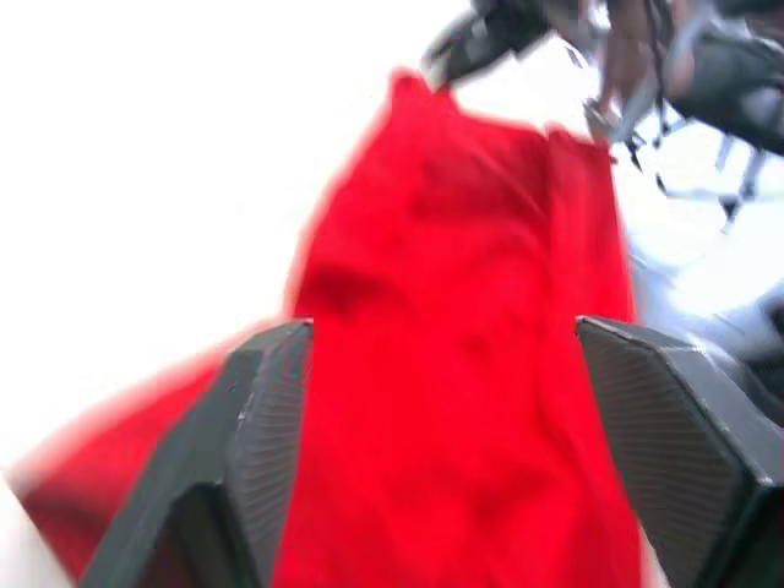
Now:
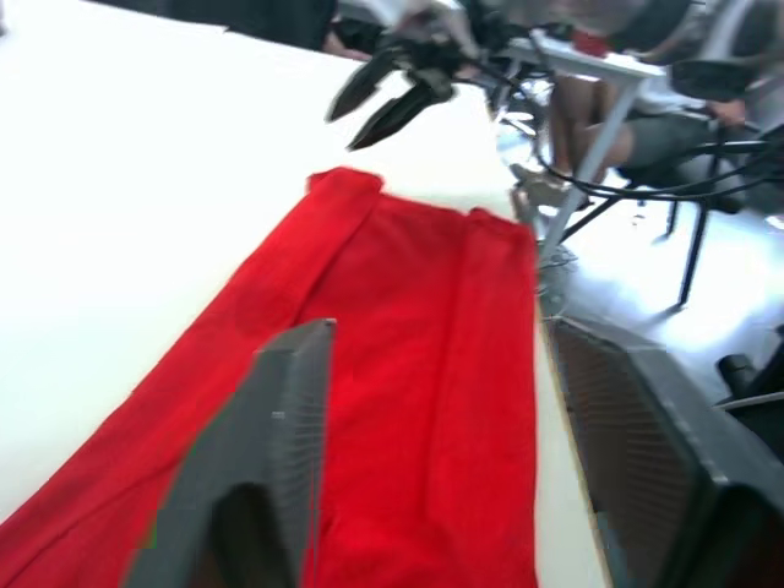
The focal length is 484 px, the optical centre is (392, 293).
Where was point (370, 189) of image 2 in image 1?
[443, 105]
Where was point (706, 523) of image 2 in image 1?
on the gripper
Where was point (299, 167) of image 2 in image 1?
[369, 75]
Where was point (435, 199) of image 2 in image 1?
[511, 114]
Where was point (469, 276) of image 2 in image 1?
[552, 195]
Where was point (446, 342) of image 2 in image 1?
[534, 259]
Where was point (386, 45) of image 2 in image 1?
out of view
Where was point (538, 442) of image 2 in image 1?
hidden
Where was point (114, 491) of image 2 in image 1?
hidden
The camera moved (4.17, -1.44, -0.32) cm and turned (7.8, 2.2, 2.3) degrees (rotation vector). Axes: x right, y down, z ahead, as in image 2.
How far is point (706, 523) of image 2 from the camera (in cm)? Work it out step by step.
In image 1: it moves with the camera, so can't triangulate
Depth by eye ≈ 5.8 cm
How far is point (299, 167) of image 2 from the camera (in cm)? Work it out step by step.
In image 1: (369, 75)
Lens distortion: small
Corrected for the turn = (369, 75) rotated by (-7.8, -2.2, -2.3) degrees = (345, 151)
Disparity in x = 345 − 299 = 46 px
Pixels from centre = 345 − 392 = -47 px
Depth = (focal length × move right − pixels from centre × move ahead) ÷ disparity = (484 × 4.17 − (-47) × (-0.32)) ÷ 46 = (2018.28 − 15.04) ÷ 46 = 2003.24 ÷ 46 = 43.5 cm
